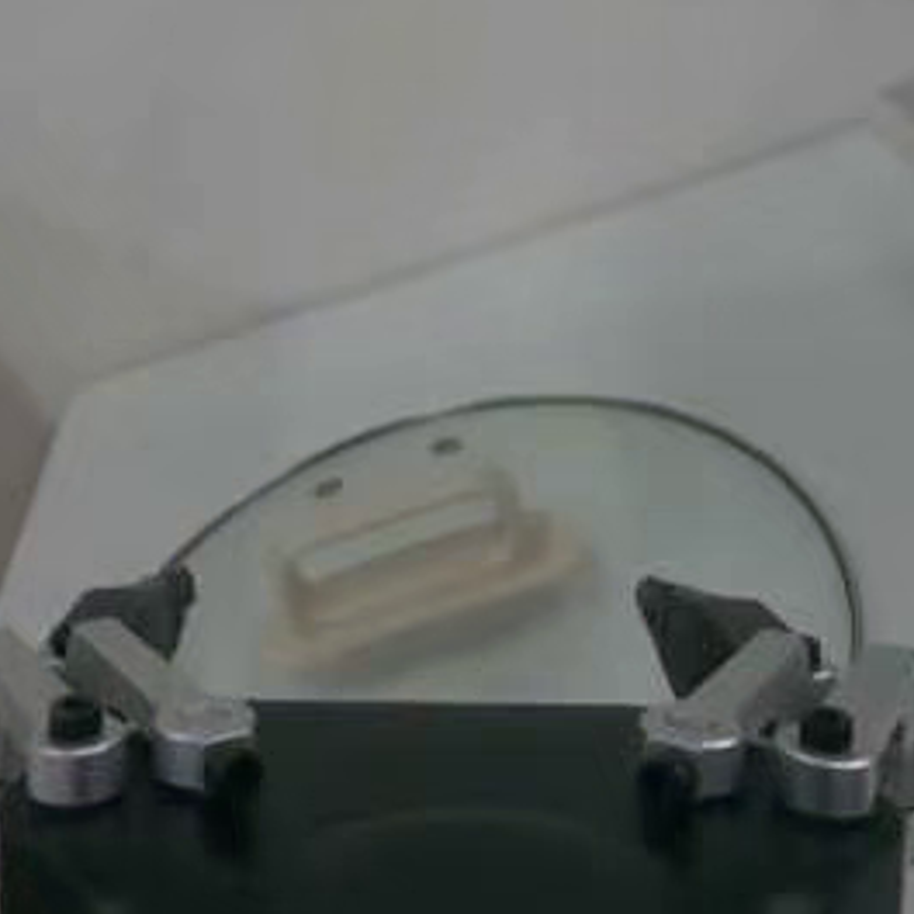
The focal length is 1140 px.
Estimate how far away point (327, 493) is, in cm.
50.1
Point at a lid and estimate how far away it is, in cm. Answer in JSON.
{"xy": [420, 576], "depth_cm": 38.9}
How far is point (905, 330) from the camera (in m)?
0.469
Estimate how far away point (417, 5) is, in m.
0.603
